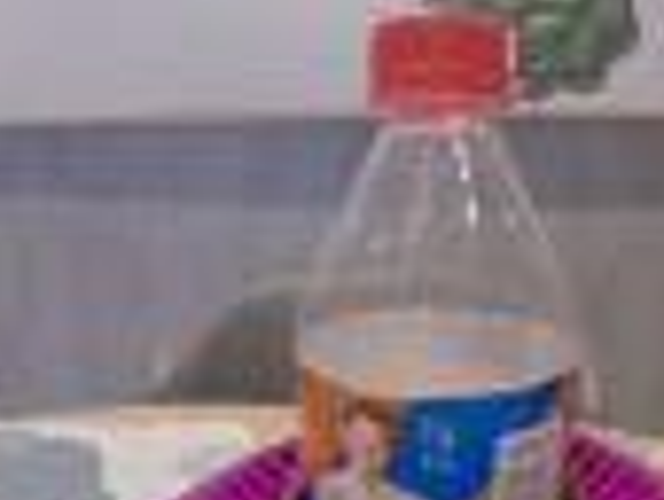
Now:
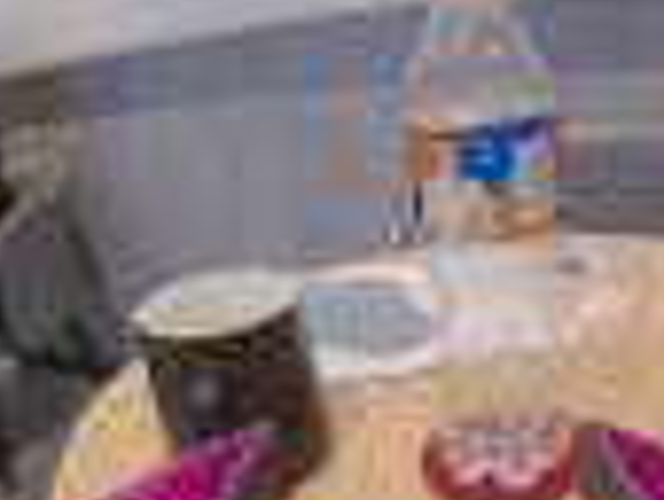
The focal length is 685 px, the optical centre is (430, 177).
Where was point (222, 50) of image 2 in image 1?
[23, 142]
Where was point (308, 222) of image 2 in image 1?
[94, 339]
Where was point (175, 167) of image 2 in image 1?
out of view
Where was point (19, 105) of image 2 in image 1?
out of view
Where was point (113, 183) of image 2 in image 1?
out of view
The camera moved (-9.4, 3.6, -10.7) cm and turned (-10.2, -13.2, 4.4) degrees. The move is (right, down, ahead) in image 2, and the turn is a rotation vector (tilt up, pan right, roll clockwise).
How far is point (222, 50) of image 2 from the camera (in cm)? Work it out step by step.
Match in image 1: (23, 142)
Lens distortion: too large to triangulate
Depth ~ 159.3 cm
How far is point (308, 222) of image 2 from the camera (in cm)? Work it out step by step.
Match in image 1: (94, 339)
Lens distortion: too large to triangulate
Depth ~ 166.5 cm
